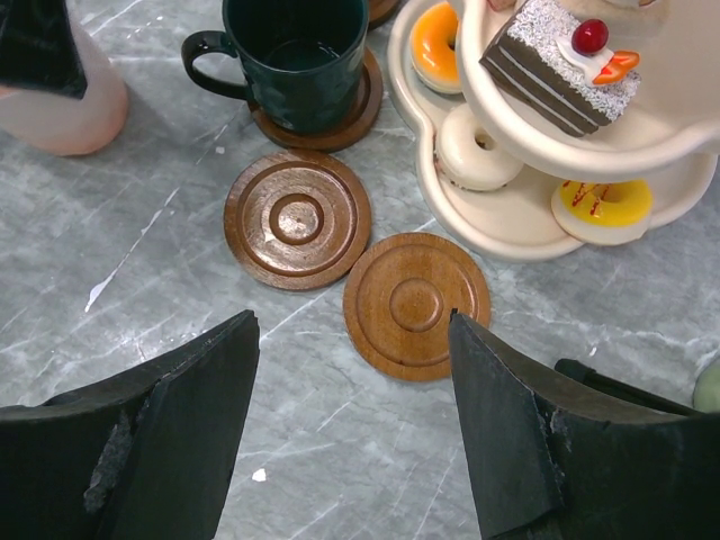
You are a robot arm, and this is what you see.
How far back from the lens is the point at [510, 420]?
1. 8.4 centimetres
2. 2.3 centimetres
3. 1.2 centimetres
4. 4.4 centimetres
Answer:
1.
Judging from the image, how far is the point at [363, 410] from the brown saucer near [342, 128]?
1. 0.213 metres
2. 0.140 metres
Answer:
1.
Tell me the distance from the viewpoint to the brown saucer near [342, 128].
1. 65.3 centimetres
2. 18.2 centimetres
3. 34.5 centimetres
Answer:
3.
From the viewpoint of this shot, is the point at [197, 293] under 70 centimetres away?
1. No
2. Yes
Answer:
2.
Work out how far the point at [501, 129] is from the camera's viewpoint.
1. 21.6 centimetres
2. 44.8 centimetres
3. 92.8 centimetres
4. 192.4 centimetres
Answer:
1.
